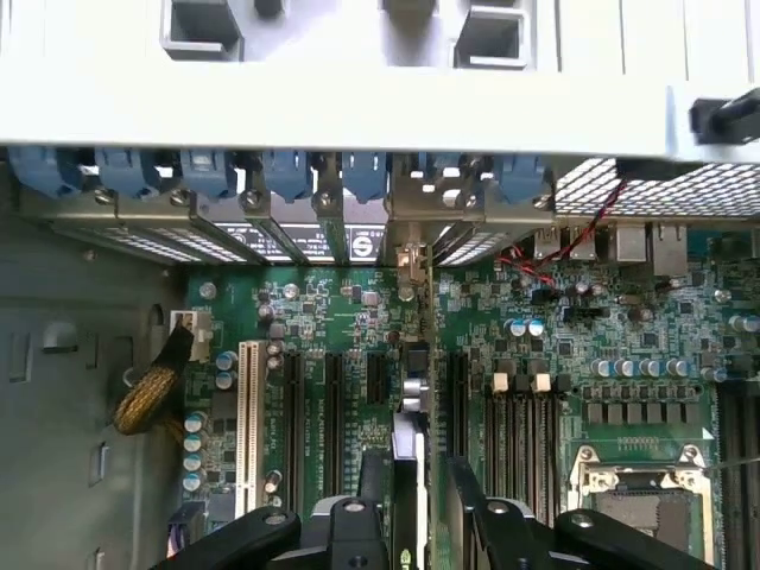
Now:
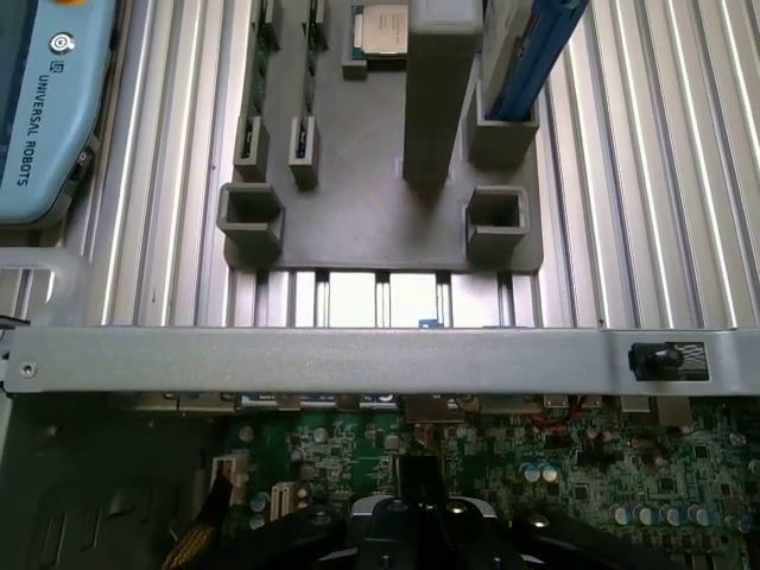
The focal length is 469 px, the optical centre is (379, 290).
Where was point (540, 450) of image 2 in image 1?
[526, 306]
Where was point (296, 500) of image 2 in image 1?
[266, 358]
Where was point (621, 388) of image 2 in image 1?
[679, 153]
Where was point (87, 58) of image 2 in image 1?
out of view
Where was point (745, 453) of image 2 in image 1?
[727, 308]
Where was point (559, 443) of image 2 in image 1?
[548, 297]
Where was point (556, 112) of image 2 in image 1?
out of view
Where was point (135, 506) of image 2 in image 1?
[79, 347]
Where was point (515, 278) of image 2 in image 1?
hidden
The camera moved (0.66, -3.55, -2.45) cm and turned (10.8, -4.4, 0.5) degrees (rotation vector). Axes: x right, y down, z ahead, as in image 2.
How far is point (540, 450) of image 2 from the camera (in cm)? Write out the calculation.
In image 1: (526, 306)
Lens distortion: small
Corrected for the turn = (526, 306) rotated by (-10.8, 4.4, -0.5) degrees = (571, 396)
Shift in y = 396 - 450 = -54 px
Pixels from centre = 396 - 290 = 106 px
Depth = (focal length * move down - pixels from centre * move ahead) / shift = (469 * (-3.55) - 106 * (-2.45)) / (-54) = (-1664.95 - (-259.7)) / (-54) = -1405.25 / (-54) = 26.0 cm
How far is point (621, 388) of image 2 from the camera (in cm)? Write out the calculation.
In image 1: (679, 153)
Lens distortion: small
Corrected for the turn = (679, 153) rotated by (-10.8, 4.4, -0.5) degrees = (719, 238)
Shift in y = 238 - 388 = -150 px
Pixels from centre = 238 - 290 = -52 px
Depth = (focal length * move down - pixels from centre * move ahead) / shift = (469 * (-3.55) - (-52) * (-2.45)) / (-150) = (-1664.95 - 127.4) / (-150) = -1792.35 / (-150) = 11.9 cm
